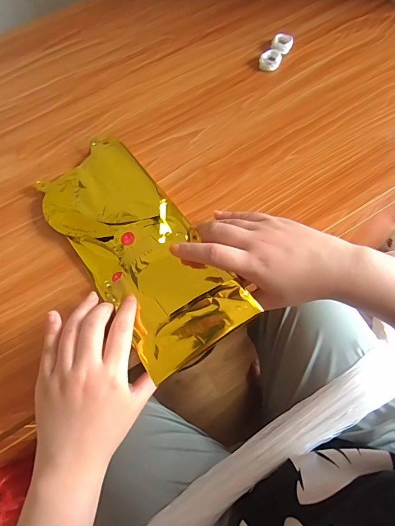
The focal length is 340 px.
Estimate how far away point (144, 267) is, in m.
0.360
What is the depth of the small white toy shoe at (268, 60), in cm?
47.6
